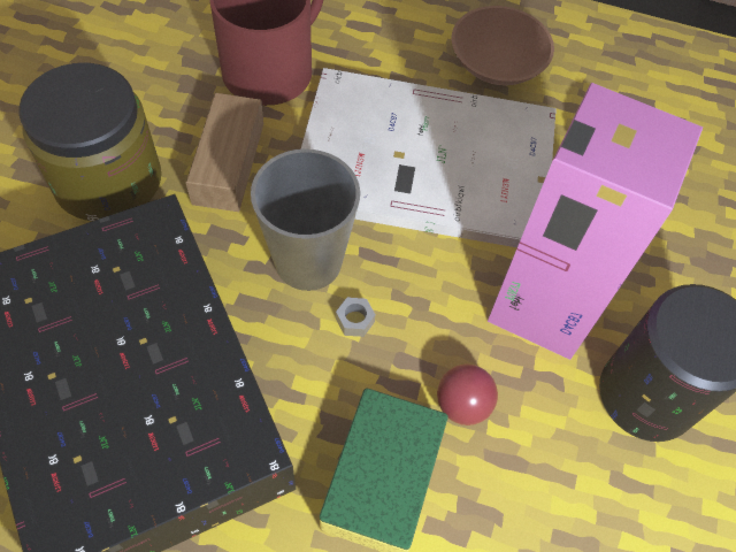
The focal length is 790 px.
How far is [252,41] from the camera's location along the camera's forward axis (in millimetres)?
638

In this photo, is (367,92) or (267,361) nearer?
(267,361)

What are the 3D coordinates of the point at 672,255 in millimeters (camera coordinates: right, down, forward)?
(252, -17, 646)

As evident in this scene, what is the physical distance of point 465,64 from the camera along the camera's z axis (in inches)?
27.65

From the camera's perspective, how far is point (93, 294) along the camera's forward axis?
53.7cm

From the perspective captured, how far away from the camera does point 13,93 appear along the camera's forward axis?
69.6 cm

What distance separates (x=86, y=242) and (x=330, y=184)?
17.6cm

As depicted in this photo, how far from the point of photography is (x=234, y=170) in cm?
62.7

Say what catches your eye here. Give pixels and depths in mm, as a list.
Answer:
- sponge [383, 473]: 510 mm
- nut [359, 307]: 601 mm
- box [593, 217]: 453 mm

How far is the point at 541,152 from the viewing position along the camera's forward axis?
0.68 m

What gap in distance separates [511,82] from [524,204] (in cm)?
12.3

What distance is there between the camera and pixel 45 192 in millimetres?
648

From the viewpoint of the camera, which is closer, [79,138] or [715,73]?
[79,138]

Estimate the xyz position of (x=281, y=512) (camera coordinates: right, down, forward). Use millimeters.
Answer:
(-58, 159, 531)

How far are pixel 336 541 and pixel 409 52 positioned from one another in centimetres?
44.9

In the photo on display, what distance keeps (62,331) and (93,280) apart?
0.136ft

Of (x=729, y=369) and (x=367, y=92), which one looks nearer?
(x=729, y=369)

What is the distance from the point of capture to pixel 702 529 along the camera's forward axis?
53.7 centimetres
